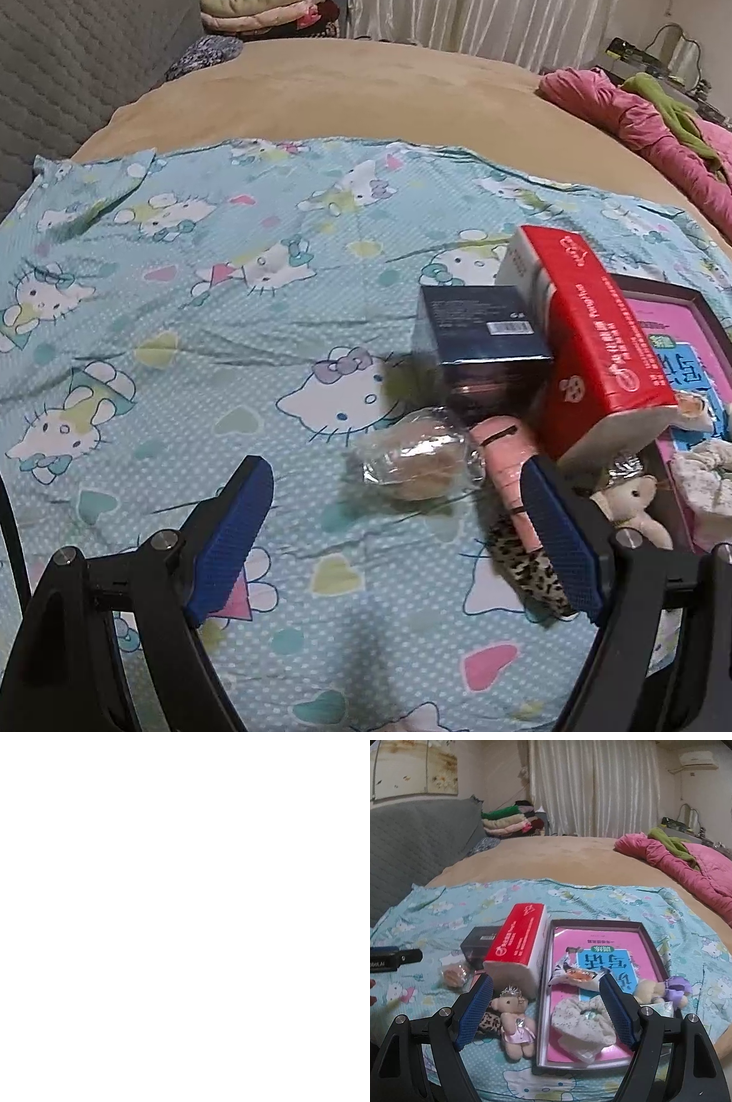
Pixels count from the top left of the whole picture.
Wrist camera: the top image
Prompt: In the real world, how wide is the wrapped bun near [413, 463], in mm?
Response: Around 63 mm.

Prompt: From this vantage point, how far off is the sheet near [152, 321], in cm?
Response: Around 26.6 cm.

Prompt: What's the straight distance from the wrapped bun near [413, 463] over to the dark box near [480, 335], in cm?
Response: Around 8.8 cm.

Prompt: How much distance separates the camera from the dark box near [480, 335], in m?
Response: Around 0.235 m.

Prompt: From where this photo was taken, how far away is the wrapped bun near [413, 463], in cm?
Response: Around 20.6 cm.

